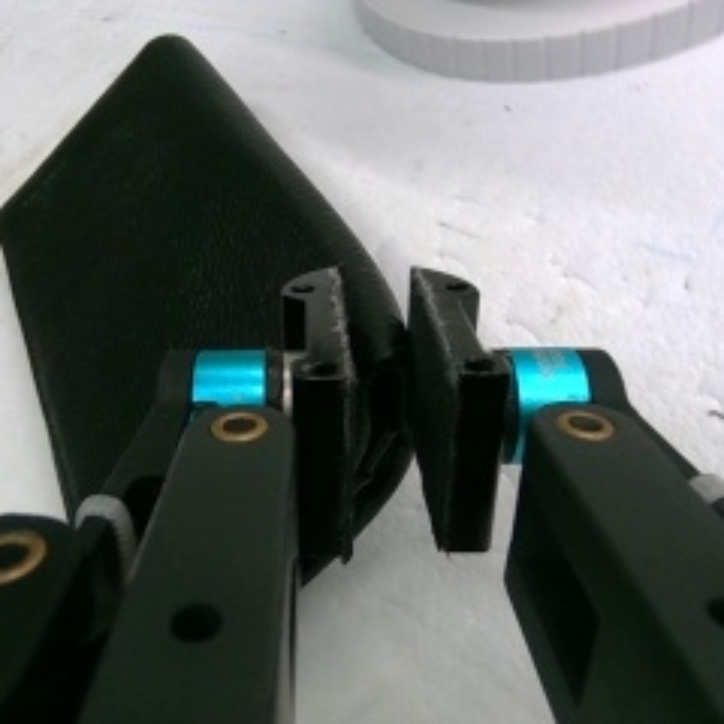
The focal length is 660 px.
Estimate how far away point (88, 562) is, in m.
0.06
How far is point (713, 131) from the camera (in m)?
0.18
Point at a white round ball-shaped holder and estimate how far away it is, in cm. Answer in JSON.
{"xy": [502, 40], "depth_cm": 20.6}
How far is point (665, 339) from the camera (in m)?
0.15
